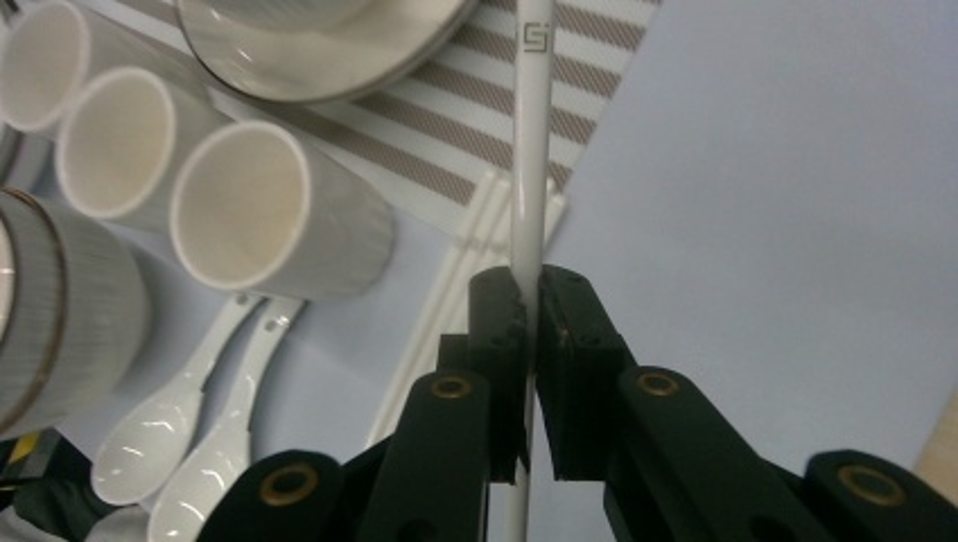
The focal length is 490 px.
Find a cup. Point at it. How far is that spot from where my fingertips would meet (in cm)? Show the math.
Where the fingertips would meet: pixel (517, 300), depth ≈ 11.2 cm
Cup: pixel (138, 120), depth ≈ 21.9 cm
Ahead = object depth - fingertip depth = 21.9 - 11.2 = 10.7 cm
Right of the fingertips ≈ -16.1 cm
Down from the fingertips ≈ -7.4 cm
Straight-line distance = sqrt(ahead^2 + right^2 + down^2) = sqrt(10.7^2 + (-16.1)^2 + (-7.4)^2) = 20.7 cm
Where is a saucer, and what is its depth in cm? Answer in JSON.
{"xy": [337, 62], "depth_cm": 24.5}
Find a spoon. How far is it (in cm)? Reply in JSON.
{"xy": [141, 452], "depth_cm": 24.3}
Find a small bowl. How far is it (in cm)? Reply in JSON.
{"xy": [75, 301], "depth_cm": 20.4}
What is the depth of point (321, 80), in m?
0.242
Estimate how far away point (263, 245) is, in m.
0.216
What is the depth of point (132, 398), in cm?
26.7
